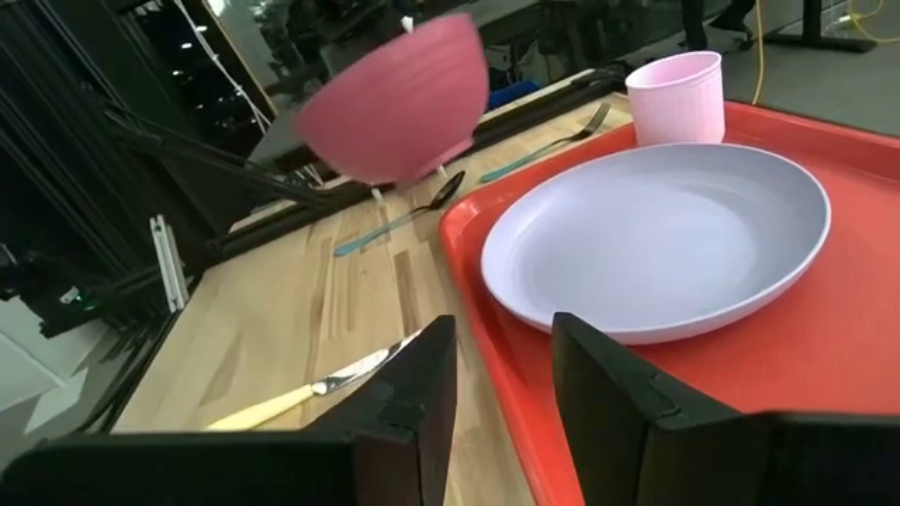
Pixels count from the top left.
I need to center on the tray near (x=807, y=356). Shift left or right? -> Right
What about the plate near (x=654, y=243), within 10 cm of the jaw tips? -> No
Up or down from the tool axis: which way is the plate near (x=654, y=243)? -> Down
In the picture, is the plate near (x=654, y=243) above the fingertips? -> Yes
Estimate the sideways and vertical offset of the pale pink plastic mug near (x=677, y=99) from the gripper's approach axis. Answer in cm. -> Right by 19.4 cm / up by 4.2 cm
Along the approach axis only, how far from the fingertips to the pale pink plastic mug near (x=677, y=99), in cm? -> Roughly 35.3 cm
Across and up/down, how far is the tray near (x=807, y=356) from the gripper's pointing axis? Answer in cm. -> Right by 18.7 cm / down by 8.8 cm
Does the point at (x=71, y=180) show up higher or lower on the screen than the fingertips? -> Higher
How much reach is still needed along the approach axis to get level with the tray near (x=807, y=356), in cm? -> Roughly 12.3 cm
